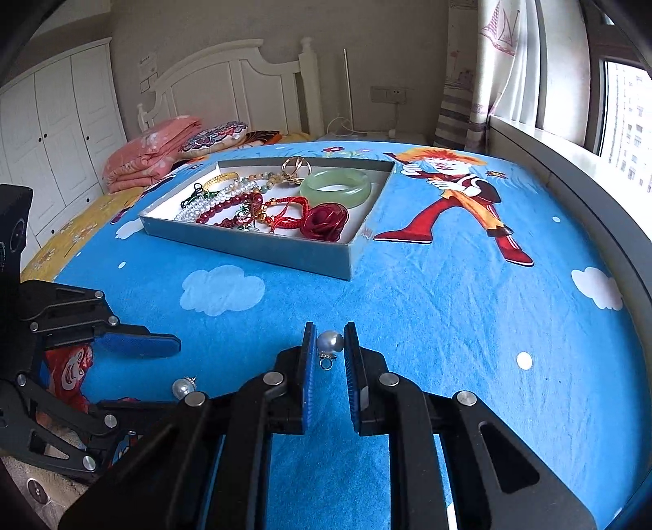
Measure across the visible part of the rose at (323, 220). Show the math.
Actual size ≈ 3.5 cm
Edges: (304, 218), (345, 224)
Apparent size = sqrt((345 - 304)^2 + (224 - 218)^2) = 41 px
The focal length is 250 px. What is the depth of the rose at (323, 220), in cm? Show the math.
Depth = focal length * actual size / apparent size = 250 * 3.5 / 41 = 21.3 cm
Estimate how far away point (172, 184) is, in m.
0.425
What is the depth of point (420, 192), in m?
0.273
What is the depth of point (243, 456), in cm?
4.7
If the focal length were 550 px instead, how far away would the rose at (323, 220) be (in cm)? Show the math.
Depth = focal length * actual size / apparent size = 550 * 3.5 / 41 = 47.0 cm
